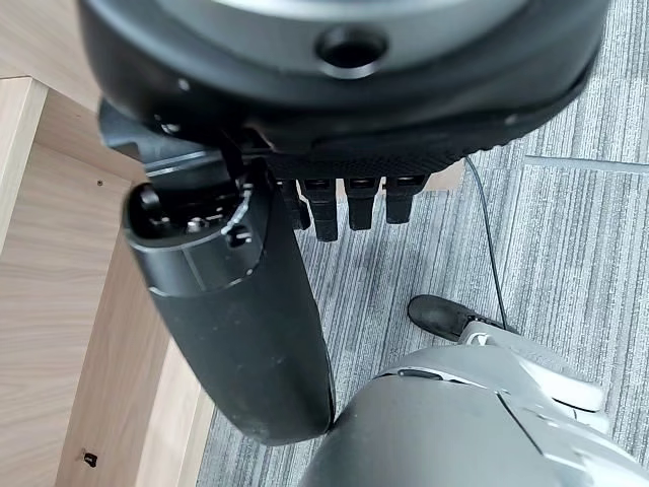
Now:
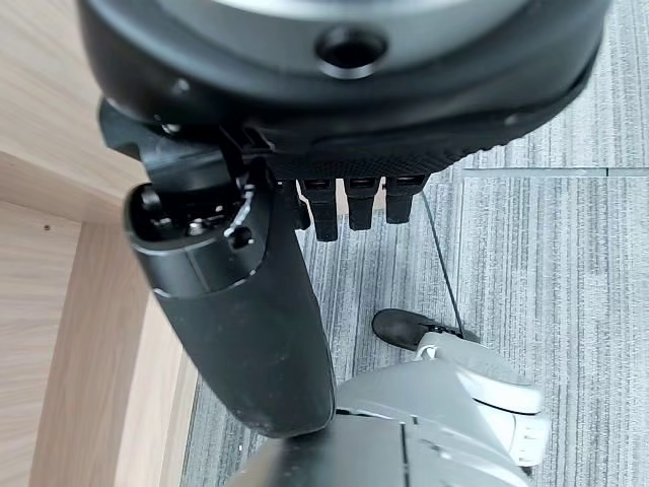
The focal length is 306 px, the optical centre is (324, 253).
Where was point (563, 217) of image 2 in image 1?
[628, 217]
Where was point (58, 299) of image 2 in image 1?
[106, 253]
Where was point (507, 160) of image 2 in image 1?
[574, 150]
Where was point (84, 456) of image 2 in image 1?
[122, 401]
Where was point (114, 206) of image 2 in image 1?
hidden
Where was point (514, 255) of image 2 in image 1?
[570, 252]
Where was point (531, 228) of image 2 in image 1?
[592, 226]
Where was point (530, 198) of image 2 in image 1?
[595, 193]
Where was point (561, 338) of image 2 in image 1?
[609, 343]
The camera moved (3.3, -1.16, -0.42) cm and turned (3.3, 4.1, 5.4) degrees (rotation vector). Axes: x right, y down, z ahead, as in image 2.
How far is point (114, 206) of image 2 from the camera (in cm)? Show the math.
Match in image 1: hidden, so can't triangulate
Estimated depth ≈ 48.2 cm
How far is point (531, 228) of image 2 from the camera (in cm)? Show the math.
Match in image 1: (592, 226)
Lens distortion: small
With the camera's turn undone = (592, 226) rotated by (-3.3, -4.1, -5.4) degrees = (552, 222)
Disparity in x = 552 − 531 = 21 px
Pixels from centre = 552 − 324 = 228 px
Depth = (focal length × move right − pixels from centre × move ahead) ÷ disparity = (306 × 3.3 − 228 × (-0.42)) ÷ 21 = (1009.8 − (-95.76)) ÷ 21 = 1105.56 ÷ 21 = 52.6 cm
